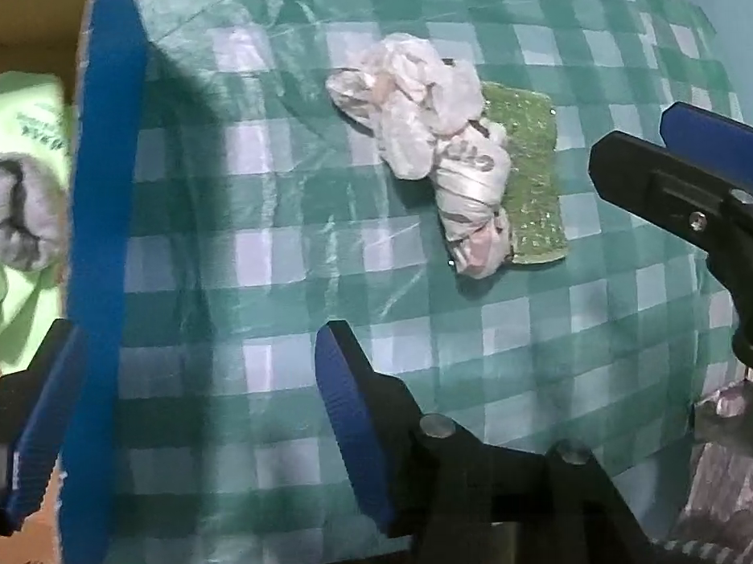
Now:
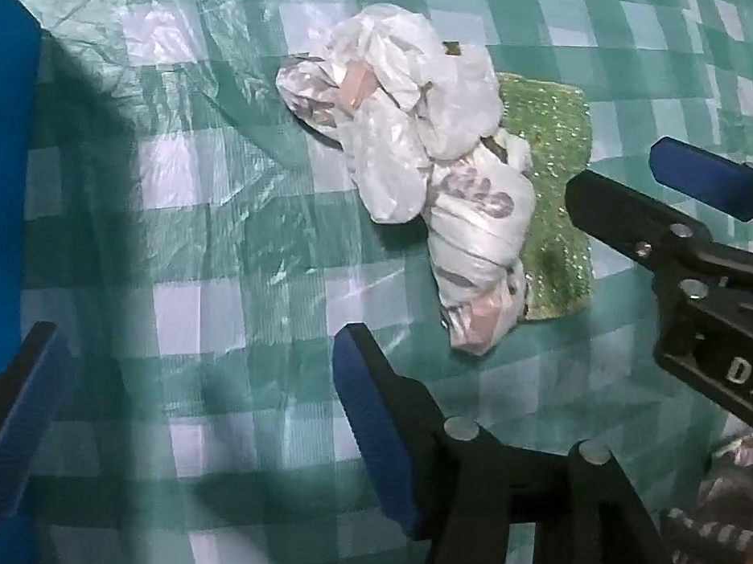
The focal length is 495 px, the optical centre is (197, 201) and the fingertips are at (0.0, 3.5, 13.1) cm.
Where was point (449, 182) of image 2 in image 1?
[448, 151]
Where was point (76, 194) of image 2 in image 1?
[175, 164]
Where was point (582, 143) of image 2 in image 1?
[549, 134]
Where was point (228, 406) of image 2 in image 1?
[291, 330]
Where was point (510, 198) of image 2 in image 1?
[492, 159]
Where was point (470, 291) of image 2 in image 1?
[468, 226]
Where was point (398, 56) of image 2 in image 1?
[411, 67]
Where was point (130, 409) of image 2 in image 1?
[212, 333]
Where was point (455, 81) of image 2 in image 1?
[451, 82]
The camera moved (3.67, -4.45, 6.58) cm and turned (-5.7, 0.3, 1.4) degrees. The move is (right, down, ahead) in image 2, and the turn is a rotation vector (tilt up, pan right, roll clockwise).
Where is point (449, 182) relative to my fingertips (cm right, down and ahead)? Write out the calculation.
In image 1: (448, 151)
Lens distortion: too large to triangulate
Depth by eye ≈ 15.7 cm
Right of the camera ≈ 8.8 cm
Down from the camera ≈ -0.7 cm
From the fingertips = (right, down, depth) − fingertips = (8.8, -0.7, 15.7) − (0.0, 3.5, 13.1) = (8.8, -4.2, 2.6) cm
Between the fingers? no
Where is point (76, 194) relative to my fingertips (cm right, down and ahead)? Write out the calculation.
In image 1: (175, 164)
Lens distortion: small
Corrected for the turn = (175, 164) rotated by (5.7, -0.3, -1.4) degrees = (171, 115)
Shift in x = 171 − 76 = 95 px
Pixels from centre = 171 − 197 = -26 px
Depth = (focal length × move right − pixels from centre × move ahead) / shift = (495 × 3.67 − (-26) × 6.58) / 95 = (1816.65 − (-171.08)) / 95 = 1987.73 / 95 = 20.9 cm
Right of the camera ≈ -5.3 cm
Down from the camera ≈ -0.3 cm
From the fingertips = (right, down, depth) − fingertips = (-5.3, -0.3, 20.9) − (0.0, 3.5, 13.1) = (-5.3, -3.8, 7.8) cm
Between the fingers? no
